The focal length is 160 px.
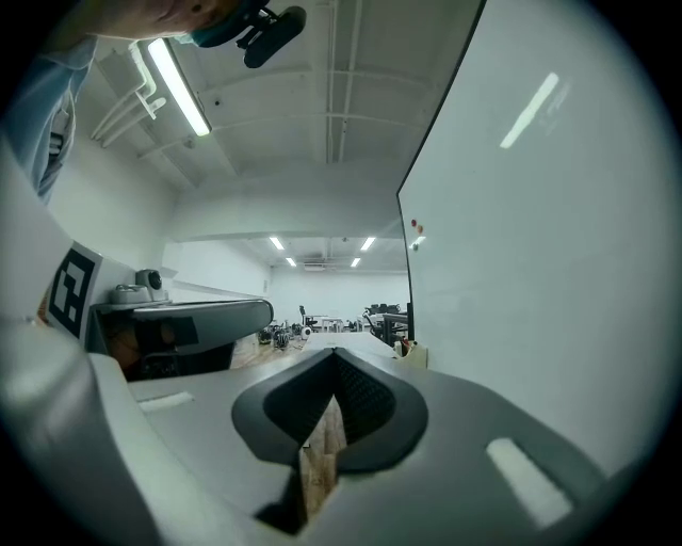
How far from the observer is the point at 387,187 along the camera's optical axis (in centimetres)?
229.7

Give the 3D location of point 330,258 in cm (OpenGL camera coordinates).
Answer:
(-31.2, 39.9, -558.8)

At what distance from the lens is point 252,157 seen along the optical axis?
6.812 ft

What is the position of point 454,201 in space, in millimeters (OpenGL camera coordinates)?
(311, 187, -362)

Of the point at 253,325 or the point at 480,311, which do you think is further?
the point at 480,311

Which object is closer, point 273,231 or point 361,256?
point 273,231

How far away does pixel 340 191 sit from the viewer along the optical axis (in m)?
2.246

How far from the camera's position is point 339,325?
5273 millimetres

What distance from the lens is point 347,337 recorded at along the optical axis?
1816 millimetres

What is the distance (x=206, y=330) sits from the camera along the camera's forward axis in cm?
8.7

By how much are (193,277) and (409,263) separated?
13.112ft

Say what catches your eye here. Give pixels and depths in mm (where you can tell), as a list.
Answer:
- box (412, 353): 544 mm
- board (533, 267)

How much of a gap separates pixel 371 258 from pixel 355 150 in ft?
12.792

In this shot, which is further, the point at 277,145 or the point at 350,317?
the point at 350,317

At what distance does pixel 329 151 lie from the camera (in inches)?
82.58

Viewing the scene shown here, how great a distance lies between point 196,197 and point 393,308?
5708 mm

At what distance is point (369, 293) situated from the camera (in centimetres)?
557.8

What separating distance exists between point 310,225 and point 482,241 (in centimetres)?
208.4
